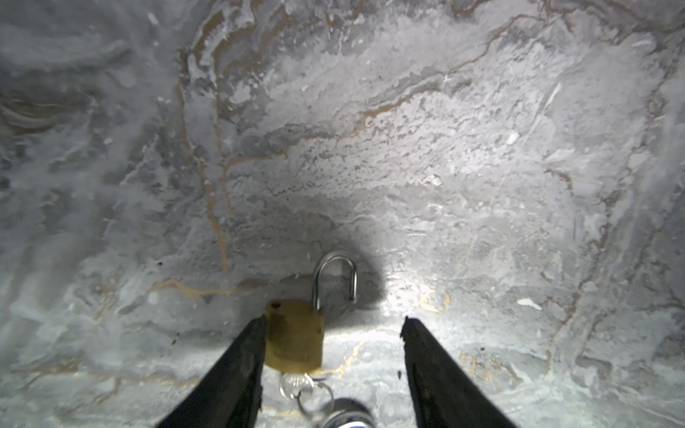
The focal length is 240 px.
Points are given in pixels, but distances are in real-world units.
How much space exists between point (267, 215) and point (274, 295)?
0.111ft

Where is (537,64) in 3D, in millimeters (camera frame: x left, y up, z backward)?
(-88, 55, -105)

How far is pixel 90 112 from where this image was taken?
0.087 m

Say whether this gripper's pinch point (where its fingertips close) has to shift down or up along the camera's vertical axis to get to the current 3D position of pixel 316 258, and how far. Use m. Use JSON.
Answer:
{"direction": "up", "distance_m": 0.027}

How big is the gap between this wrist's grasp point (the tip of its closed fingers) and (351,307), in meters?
0.018

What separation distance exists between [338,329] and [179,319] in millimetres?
69

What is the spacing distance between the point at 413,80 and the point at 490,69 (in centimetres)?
3.4

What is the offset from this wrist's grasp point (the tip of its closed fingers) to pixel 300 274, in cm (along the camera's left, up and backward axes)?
(1.5, 2.1, -1.1)

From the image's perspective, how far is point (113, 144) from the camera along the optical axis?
0.090m

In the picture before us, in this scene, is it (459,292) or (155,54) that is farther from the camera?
(459,292)

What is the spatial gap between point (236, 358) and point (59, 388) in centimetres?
9.3

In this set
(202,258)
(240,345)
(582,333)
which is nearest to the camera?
(240,345)

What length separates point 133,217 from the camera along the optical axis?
0.094 meters

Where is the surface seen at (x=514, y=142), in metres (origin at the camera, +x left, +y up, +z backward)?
(-0.081, 0.024, -0.108)

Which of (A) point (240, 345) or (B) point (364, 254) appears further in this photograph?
(B) point (364, 254)

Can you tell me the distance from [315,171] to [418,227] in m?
0.052

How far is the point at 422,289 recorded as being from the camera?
11.3cm

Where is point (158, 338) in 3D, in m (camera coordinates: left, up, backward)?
(0.075, -0.055, -0.102)

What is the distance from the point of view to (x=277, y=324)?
9.8 centimetres

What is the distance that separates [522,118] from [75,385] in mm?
220

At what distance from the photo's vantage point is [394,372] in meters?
0.117

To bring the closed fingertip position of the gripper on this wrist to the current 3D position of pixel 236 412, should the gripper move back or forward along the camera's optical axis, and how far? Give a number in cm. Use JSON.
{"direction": "back", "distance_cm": 1.9}

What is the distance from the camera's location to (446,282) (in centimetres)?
11.4

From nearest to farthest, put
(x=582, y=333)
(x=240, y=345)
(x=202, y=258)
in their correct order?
(x=240, y=345), (x=202, y=258), (x=582, y=333)

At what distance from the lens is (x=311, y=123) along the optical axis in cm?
9.7

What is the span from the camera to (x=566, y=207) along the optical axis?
0.116 meters

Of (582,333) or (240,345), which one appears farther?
(582,333)
